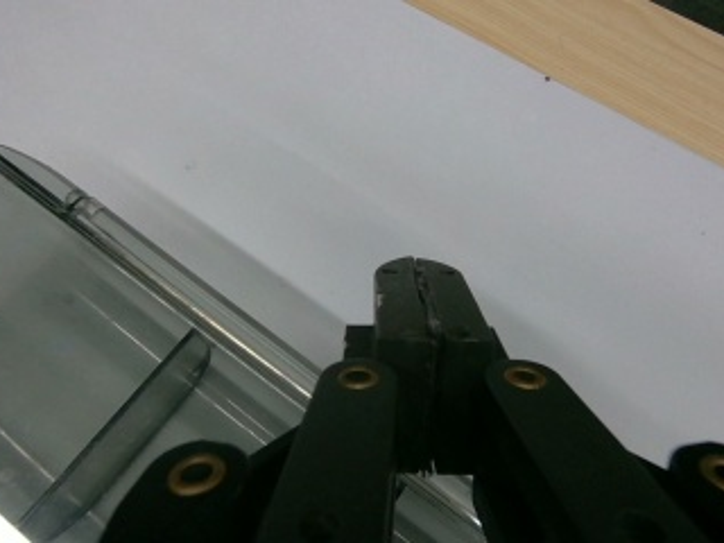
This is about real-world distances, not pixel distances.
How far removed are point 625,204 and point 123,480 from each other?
6.76 inches

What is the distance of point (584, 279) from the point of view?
151 mm

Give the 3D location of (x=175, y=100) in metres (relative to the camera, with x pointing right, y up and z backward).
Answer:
(-0.066, 0.061, -0.175)

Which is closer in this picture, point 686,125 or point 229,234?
point 229,234

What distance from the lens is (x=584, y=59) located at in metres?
0.217

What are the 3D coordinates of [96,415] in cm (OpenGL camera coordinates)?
(-7.1, -3.8, -13.1)

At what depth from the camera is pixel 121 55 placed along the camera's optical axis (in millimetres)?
182

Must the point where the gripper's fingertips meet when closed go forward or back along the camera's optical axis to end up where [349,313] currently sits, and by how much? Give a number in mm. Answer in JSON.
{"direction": "forward", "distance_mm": 33}

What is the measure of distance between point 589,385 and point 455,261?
0.172 feet

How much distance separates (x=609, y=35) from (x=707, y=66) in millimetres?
45

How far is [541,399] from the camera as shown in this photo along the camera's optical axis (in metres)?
0.068

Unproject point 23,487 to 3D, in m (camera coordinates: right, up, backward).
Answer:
(-0.085, -0.054, -0.124)

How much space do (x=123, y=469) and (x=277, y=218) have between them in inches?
3.22

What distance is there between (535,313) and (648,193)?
0.205 feet

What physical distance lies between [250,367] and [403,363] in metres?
0.070

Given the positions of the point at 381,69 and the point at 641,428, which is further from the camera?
the point at 381,69

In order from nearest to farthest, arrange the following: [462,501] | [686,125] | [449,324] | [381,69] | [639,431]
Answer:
[449,324]
[462,501]
[639,431]
[381,69]
[686,125]

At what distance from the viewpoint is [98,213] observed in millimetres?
156

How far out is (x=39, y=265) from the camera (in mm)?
149

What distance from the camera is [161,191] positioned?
160 millimetres

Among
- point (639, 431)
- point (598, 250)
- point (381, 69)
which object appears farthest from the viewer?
point (381, 69)

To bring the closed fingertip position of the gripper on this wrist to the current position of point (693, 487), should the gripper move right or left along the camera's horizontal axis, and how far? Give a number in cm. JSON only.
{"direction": "right", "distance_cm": 2.7}

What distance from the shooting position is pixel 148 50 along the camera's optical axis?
183 mm

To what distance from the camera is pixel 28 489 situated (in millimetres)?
123

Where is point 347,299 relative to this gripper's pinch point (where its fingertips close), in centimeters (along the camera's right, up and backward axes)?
(-1.5, 0.0, -3.5)

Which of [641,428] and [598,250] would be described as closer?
[641,428]

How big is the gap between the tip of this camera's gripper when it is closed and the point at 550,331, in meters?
0.056
